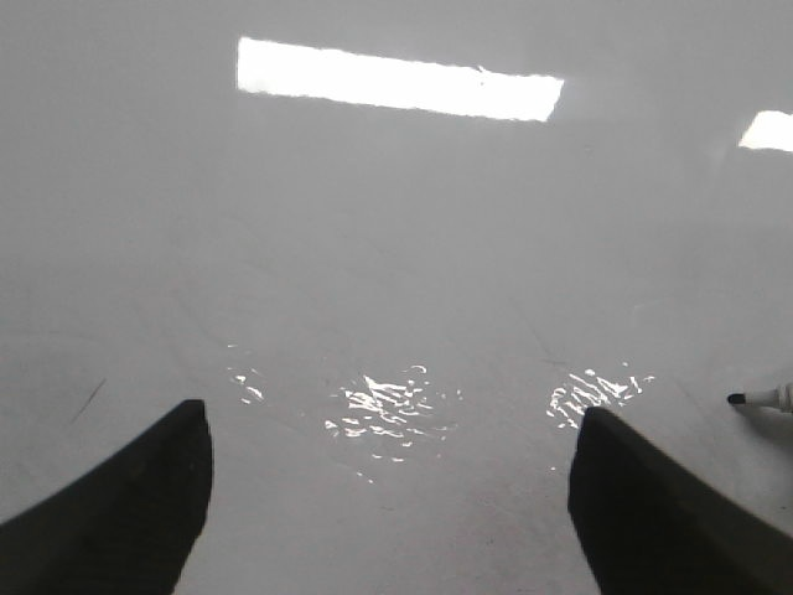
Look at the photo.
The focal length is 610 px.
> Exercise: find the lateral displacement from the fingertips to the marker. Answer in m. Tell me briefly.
0.191 m to the right, approximately.
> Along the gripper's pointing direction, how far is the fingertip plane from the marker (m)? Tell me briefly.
0.167 m forward.
